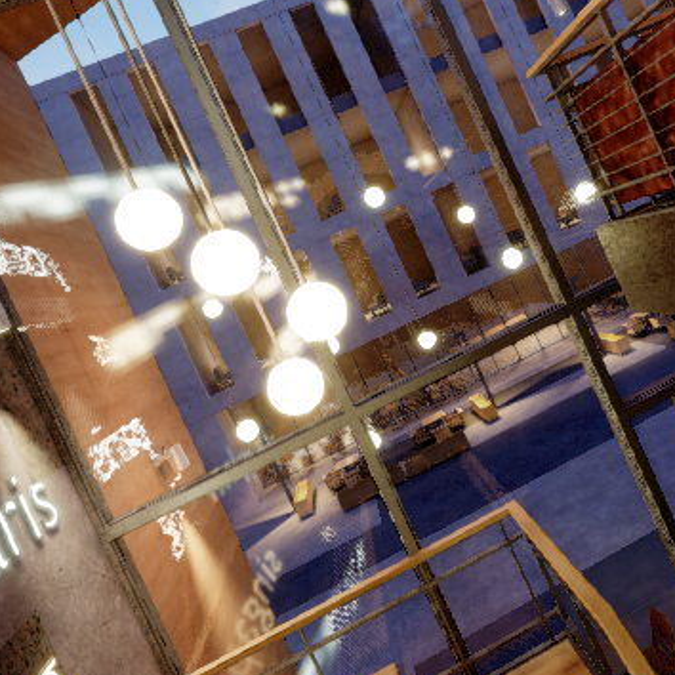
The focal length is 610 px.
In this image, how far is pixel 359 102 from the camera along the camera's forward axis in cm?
2126

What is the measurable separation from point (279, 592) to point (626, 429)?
12.3 meters

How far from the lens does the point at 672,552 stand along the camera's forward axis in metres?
5.10

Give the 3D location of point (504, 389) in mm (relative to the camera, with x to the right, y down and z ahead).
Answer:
(6191, 1834, 22089)

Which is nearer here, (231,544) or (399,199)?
(231,544)

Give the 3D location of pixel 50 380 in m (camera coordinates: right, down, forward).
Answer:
(-2.19, 0.29, 5.20)

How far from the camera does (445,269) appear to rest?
21778 mm

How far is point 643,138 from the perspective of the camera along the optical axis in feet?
9.45

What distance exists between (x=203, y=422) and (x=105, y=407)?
16.4m

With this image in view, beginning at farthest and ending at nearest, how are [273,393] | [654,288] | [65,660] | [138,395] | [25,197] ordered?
1. [138,395]
2. [25,197]
3. [65,660]
4. [654,288]
5. [273,393]

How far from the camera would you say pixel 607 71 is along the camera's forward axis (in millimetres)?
3056

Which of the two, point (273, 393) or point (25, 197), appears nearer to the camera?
point (273, 393)

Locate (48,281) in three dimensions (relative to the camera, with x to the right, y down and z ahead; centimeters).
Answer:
(-256, -56, 590)

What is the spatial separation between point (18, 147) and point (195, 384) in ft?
52.5

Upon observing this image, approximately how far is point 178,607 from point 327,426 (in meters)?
2.15

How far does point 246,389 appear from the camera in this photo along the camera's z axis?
22028mm

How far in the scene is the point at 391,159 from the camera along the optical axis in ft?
70.3

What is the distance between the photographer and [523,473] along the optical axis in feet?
48.5

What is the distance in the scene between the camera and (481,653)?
197 inches

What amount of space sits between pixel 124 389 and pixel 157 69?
59.2 ft

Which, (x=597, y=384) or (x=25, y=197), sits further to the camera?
(x=25, y=197)

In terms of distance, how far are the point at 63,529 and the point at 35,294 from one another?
6.71 ft

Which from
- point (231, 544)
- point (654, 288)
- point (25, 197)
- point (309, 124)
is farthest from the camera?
point (309, 124)
